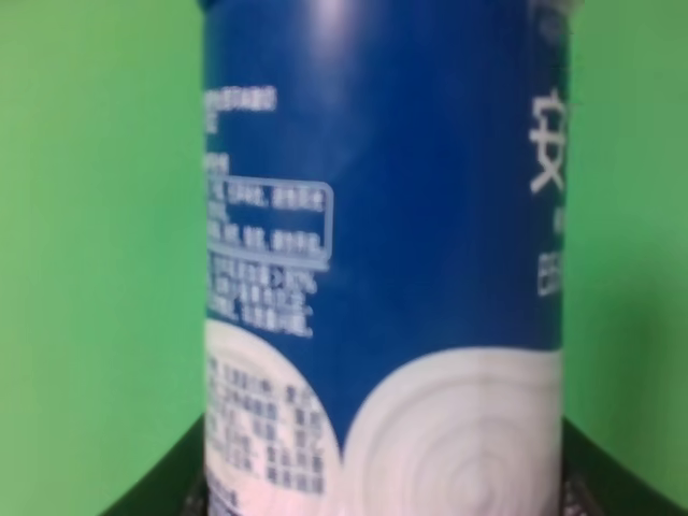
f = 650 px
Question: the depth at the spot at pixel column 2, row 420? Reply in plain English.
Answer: The spot at pixel column 2, row 420 sits 280 millimetres from the camera.

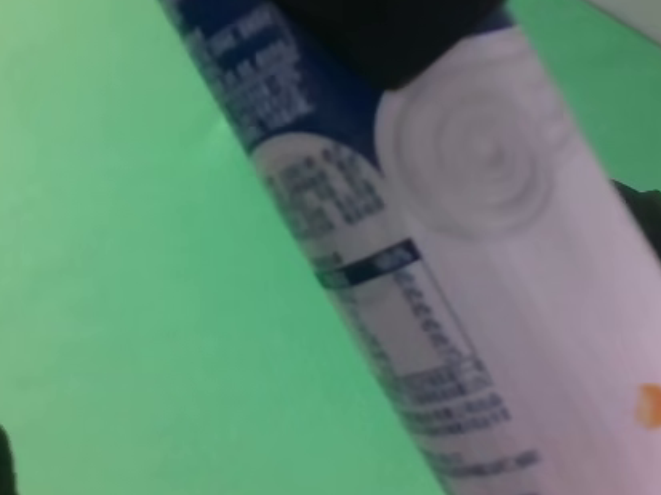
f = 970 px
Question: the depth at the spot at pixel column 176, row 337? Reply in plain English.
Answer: The spot at pixel column 176, row 337 sits 469 millimetres from the camera.

